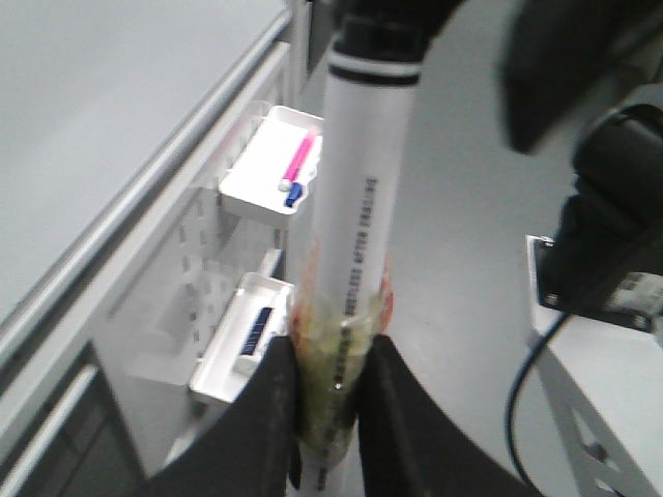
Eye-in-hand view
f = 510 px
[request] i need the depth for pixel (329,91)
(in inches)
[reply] 3.0
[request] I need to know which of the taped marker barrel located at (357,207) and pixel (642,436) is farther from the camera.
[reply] pixel (642,436)
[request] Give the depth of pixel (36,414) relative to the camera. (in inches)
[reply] 12.8
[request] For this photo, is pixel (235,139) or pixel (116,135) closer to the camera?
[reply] pixel (116,135)
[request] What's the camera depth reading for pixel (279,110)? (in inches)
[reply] 27.3
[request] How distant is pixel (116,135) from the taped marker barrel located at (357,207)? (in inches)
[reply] 10.8
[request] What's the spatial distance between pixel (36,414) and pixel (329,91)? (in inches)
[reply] 13.4
